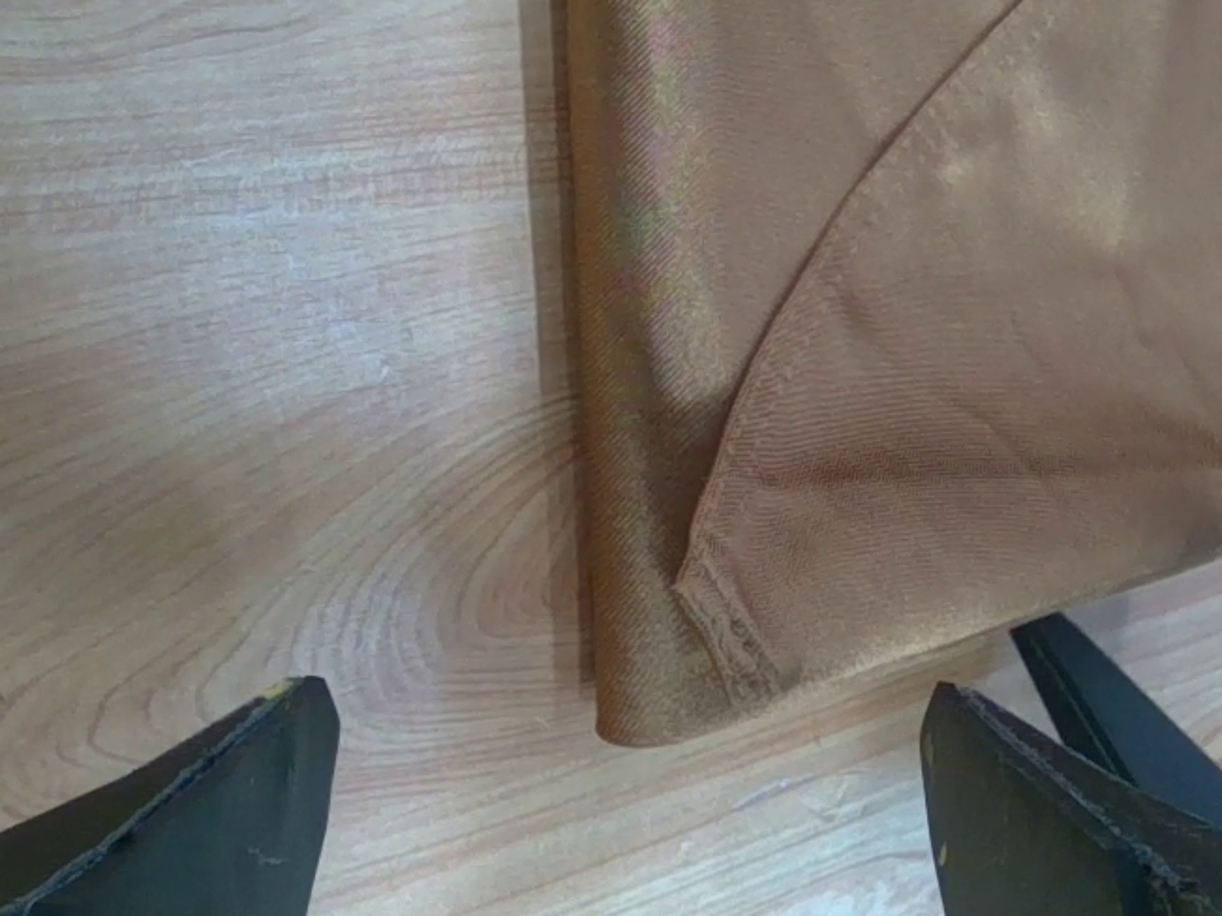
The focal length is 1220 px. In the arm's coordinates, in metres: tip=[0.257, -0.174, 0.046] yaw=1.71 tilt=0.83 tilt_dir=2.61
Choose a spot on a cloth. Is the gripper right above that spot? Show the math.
Cloth: at (1003, 109)
Spot straight below the gripper: (474, 625)
Offset right in the picture ≈ 0.102 m
Offset up in the picture ≈ 0.079 m
Picture right, in the arm's axes = (cos(yaw), sin(yaw)) = (cos(1.71), sin(1.71)) = (-0.139, 0.990)
Picture up, in the arm's axes = (-sin(yaw), cos(yaw)) = (-0.990, -0.139)
Move = offset right * picture right + offset up * picture up = 0.102 * (-0.139, 0.990) + 0.079 * (-0.990, -0.139) = (-0.092, 0.090) m
New position = tip + move = (0.257, -0.174) + (-0.092, 0.090) = (0.165, -0.084) m
Distance to move = sqrt((-0.092)^2 + 0.090^2) = 0.129 m
Lined up (within 0.02 m)? 0.129 >= 0.02, so no
